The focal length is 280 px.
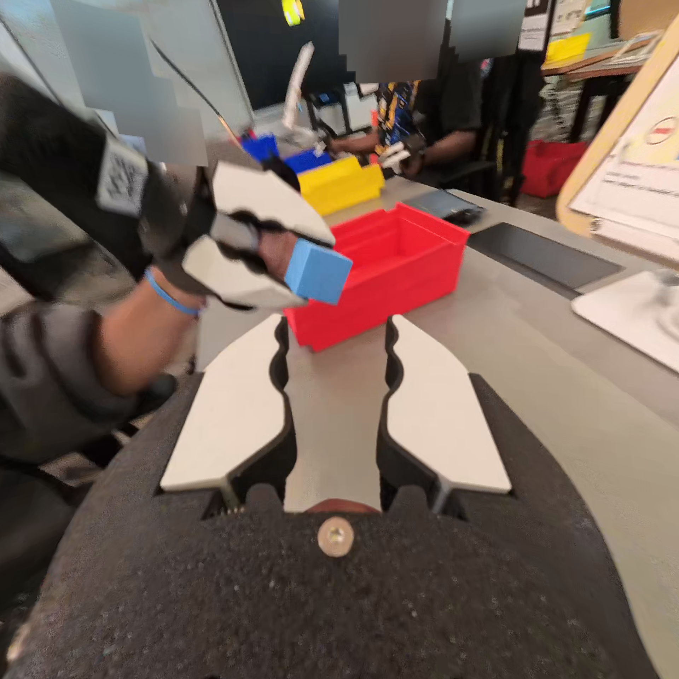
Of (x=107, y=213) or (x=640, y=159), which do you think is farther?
(x=107, y=213)

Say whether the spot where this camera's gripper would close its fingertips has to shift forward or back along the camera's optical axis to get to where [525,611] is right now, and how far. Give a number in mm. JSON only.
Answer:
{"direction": "back", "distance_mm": 102}

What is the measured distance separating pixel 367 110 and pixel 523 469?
14.332ft

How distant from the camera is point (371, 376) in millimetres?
399

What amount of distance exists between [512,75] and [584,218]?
3.976ft

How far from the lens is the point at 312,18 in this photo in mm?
2778

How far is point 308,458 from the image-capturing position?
1.091 ft

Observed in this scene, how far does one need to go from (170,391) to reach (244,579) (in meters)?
0.50

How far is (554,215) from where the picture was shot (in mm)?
1961

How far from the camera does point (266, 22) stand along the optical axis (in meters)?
2.73

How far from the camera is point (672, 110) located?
0.27 m

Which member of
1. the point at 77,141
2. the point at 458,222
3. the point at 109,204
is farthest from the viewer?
the point at 458,222

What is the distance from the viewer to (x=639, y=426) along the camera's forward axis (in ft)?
0.91

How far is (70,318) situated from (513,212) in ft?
2.68

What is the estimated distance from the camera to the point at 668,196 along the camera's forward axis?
0.875ft

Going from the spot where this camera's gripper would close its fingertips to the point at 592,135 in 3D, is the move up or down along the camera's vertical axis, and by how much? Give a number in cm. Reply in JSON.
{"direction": "up", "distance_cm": 188.7}

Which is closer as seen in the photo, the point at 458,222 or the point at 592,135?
the point at 458,222

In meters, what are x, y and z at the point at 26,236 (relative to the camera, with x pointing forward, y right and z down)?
(3.379, -3.714, -1.227)

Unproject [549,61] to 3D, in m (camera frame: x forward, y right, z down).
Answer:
(2.160, 1.594, -2.109)

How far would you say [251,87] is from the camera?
299.3cm

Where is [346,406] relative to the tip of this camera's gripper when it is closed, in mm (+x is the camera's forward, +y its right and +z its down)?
(228, 9, 98)

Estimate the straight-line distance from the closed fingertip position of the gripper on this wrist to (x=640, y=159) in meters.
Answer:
0.38

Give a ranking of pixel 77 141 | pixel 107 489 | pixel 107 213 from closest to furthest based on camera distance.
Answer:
pixel 107 489 → pixel 77 141 → pixel 107 213

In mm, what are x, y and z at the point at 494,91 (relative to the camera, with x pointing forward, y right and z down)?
(1137, 619, -990)

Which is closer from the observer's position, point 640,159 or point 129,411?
point 640,159

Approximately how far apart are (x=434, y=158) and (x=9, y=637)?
1.43m

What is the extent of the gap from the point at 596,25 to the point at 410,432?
565.8 centimetres
